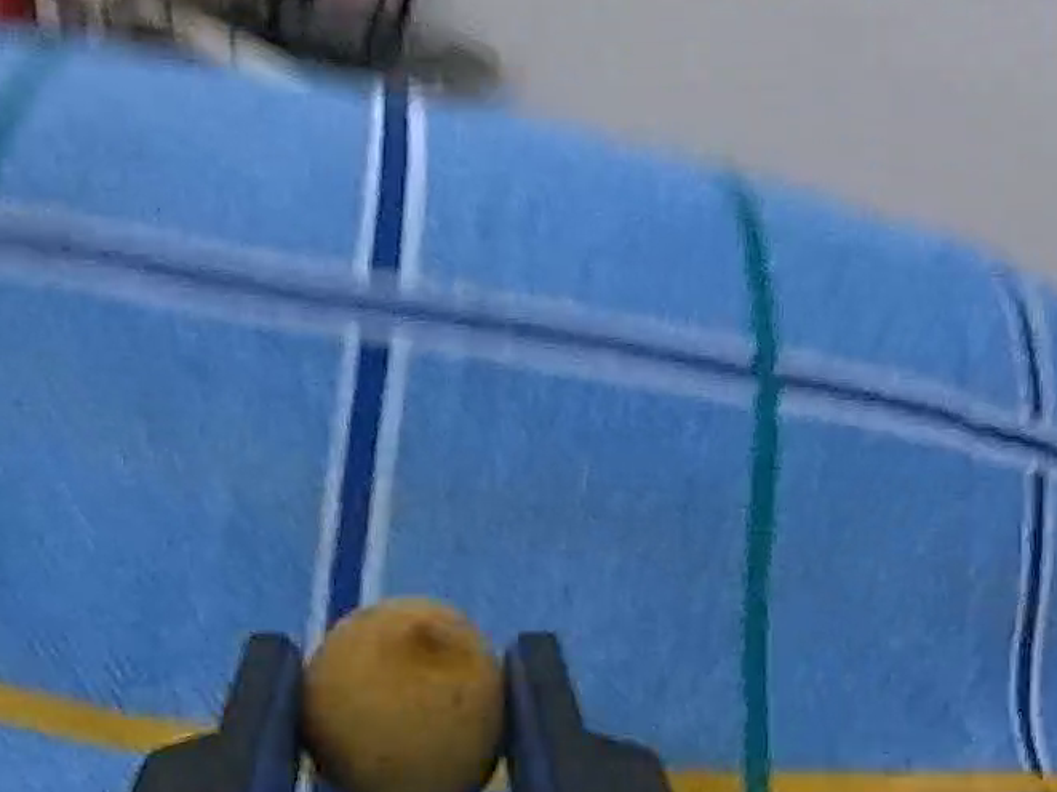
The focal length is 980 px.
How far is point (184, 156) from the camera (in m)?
0.186
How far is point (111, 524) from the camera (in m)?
0.164
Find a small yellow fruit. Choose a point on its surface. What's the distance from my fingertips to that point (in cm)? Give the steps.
Where the fingertips would meet: pixel (398, 677), depth: about 13.1 cm
Small yellow fruit: pixel (408, 711), depth: about 10.5 cm
Ahead = object depth - fingertip depth = 10.5 - 13.1 = -2.6 cm
Right of the fingertips: about 0.1 cm
Down from the fingertips: about -0.3 cm
Distance = sqrt(ahead^2 + right^2 + down^2) = sqrt((-2.6)^2 + 0.1^2 + (-0.3)^2) = 2.6 cm
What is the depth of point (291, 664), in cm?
11.4
